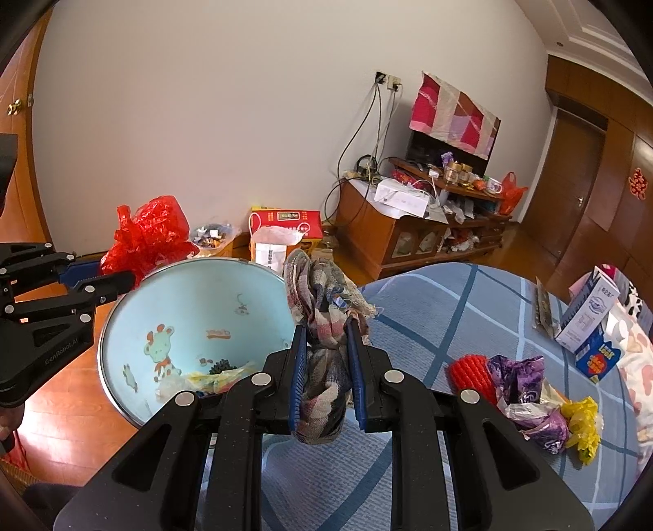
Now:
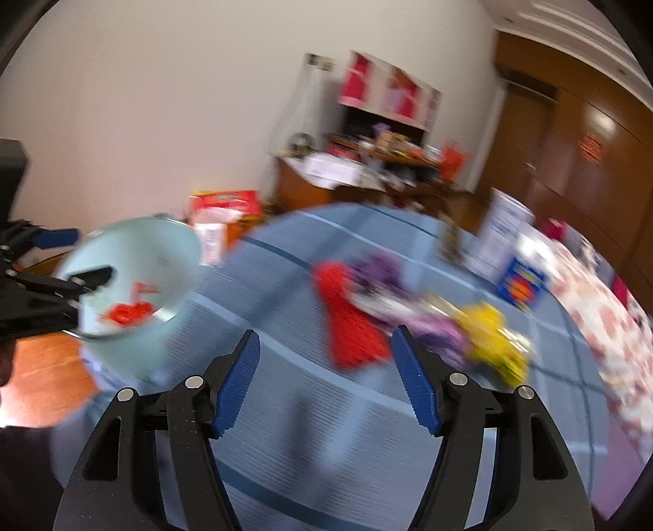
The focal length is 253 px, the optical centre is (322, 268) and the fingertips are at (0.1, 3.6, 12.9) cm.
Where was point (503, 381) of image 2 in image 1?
[580, 458]
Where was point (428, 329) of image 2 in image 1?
[549, 427]
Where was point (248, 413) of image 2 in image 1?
out of view
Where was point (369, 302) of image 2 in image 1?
[508, 402]
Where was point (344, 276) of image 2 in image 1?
[484, 373]
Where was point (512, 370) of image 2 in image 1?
[590, 451]
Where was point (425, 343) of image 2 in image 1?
[544, 439]
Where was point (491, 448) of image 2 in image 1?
out of view
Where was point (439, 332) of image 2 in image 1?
[556, 428]
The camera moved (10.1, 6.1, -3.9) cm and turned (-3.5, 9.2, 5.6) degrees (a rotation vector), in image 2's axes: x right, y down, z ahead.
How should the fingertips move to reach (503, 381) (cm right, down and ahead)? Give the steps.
Same point in image 1: (580, 458)
Lens distortion: too large to triangulate
Depth ≈ 19.6 cm
Right of the camera ≈ 19.1 cm
Down from the camera ≈ 11.9 cm
From the fingertips = (right, down, depth) - fingertips = (19.1, 11.9, 19.6) - (0.1, 3.6, 12.9) = (19.0, 8.3, 6.7) cm
Between the fingers? no
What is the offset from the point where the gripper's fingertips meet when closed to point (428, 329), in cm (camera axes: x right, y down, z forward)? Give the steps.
Same point in image 1: (549, 427)
Lens distortion: too large to triangulate
Depth ≈ 19.3 cm
Right of the camera ≈ 8.8 cm
Down from the camera ≈ 5.1 cm
From the fingertips = (right, down, depth) - fingertips = (8.8, 5.1, 19.3) - (0.1, 3.6, 12.9) = (8.7, 1.5, 6.4) cm
Between the fingers? no
